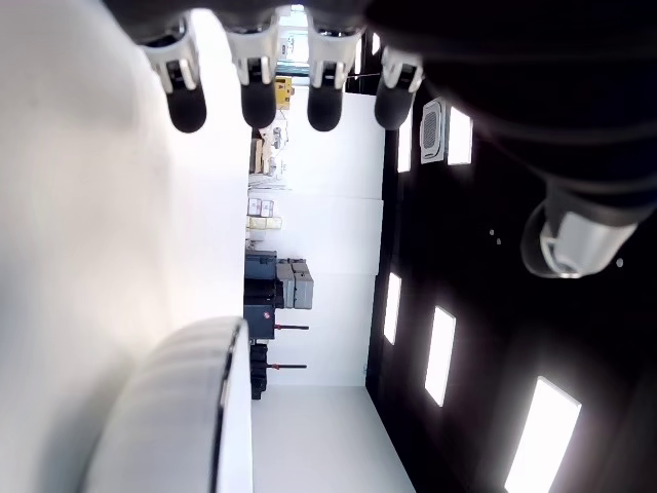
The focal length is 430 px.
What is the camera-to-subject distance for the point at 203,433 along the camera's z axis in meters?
0.061

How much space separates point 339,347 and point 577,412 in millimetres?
2452

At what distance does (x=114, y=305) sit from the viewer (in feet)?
0.337

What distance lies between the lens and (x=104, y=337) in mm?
95

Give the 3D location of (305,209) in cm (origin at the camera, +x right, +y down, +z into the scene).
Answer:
(-16.5, -31.2, 340.1)

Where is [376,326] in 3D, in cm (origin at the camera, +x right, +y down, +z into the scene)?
(42.6, 66.3, 363.7)

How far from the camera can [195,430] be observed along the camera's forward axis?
2.40 inches

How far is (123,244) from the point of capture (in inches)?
4.29

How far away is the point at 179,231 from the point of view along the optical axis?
0.178m

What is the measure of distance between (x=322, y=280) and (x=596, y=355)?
2389 mm

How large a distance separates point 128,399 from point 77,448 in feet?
0.080

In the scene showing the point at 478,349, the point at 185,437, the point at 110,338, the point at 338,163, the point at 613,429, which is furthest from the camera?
the point at 338,163

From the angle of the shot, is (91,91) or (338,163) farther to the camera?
(338,163)

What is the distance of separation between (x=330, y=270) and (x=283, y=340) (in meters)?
0.716

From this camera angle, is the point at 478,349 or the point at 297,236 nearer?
the point at 478,349

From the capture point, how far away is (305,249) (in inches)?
136.68

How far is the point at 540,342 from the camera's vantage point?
1.774 meters

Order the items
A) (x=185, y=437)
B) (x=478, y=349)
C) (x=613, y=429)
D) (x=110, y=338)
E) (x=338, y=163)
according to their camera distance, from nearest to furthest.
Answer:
(x=185, y=437) → (x=110, y=338) → (x=613, y=429) → (x=478, y=349) → (x=338, y=163)

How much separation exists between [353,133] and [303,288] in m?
1.262

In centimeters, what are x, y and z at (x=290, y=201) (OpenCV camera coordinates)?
(-28.6, -36.7, 338.2)

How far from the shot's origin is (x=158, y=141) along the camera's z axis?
0.440 ft

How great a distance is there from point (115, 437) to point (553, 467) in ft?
6.348

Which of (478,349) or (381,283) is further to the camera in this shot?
(381,283)
